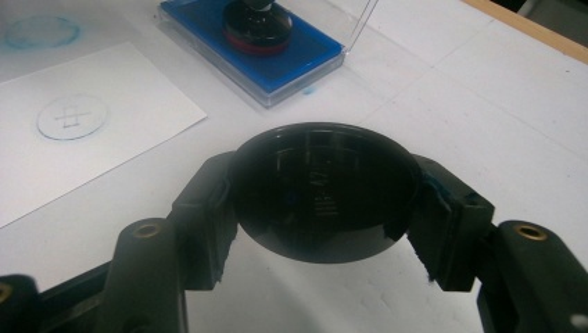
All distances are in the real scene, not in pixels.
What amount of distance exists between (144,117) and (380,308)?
17.9 cm

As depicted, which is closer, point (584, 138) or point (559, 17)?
point (584, 138)

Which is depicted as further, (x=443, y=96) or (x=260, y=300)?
(x=443, y=96)

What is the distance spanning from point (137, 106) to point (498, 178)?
0.249 meters

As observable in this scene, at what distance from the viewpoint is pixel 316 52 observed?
236 mm

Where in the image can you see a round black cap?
(322,189)

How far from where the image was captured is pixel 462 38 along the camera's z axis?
308 mm

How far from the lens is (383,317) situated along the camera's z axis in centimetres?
14.4

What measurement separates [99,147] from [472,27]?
37.0 cm

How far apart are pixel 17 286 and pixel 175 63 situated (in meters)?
0.206

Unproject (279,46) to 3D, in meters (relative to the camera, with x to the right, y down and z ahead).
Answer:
(-0.011, -0.090, 0.225)

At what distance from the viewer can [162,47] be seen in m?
0.238

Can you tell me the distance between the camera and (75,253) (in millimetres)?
143

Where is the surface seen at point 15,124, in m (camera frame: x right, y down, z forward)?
(-0.167, -0.025, 0.180)

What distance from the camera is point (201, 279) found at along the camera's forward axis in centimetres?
7.2

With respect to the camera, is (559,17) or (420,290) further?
(559,17)

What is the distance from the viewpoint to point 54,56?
218 millimetres

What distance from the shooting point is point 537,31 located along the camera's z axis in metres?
0.376
